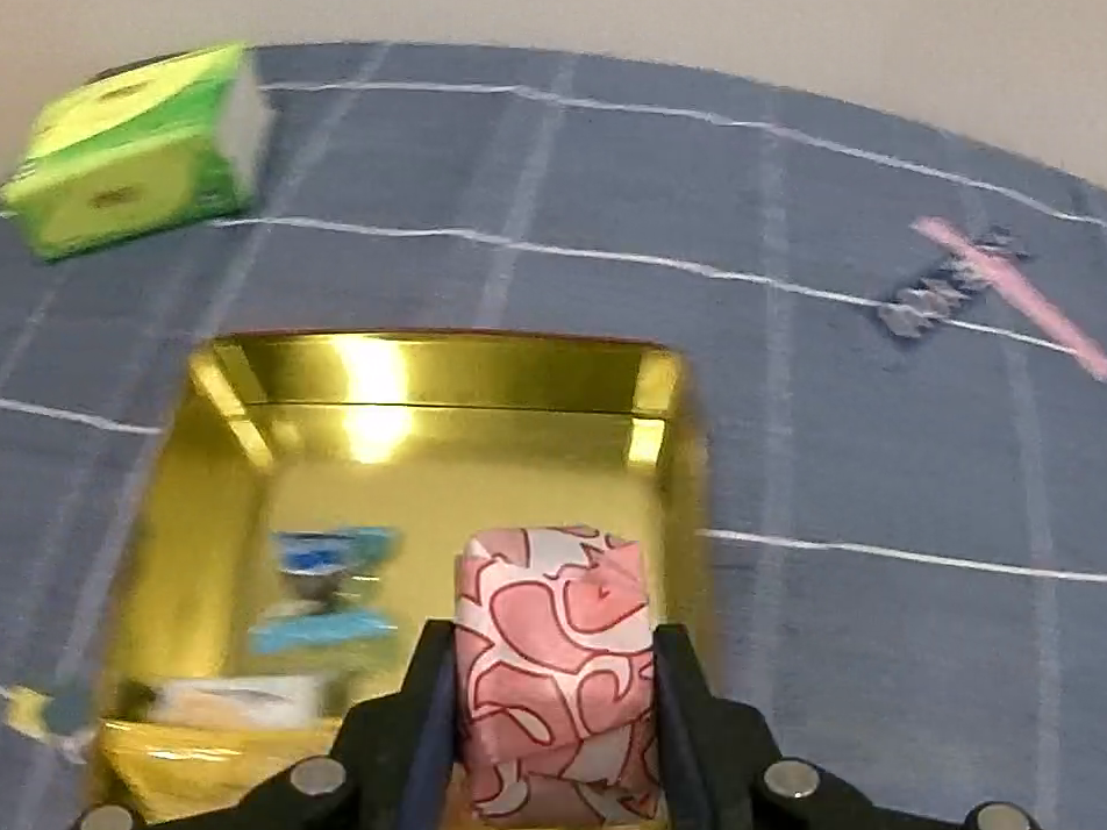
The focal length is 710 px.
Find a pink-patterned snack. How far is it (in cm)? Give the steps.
Position in the image: (555, 663)
Opposite edges: (458, 681), (652, 672)
Size in the image = √((652 − 458)² + (681 − 672)²) = 194 px
Real size ≈ 3.0 cm
Distance from the camera = focal length × real size / size in the image = 710 × 3.0 / 194 = 11.0 cm
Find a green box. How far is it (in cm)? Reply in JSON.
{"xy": [155, 143], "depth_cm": 28.2}
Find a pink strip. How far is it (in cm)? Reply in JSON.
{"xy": [994, 269], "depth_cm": 32.4}
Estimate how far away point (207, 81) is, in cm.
30.0
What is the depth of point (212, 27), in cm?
41.5
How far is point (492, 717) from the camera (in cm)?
10.2
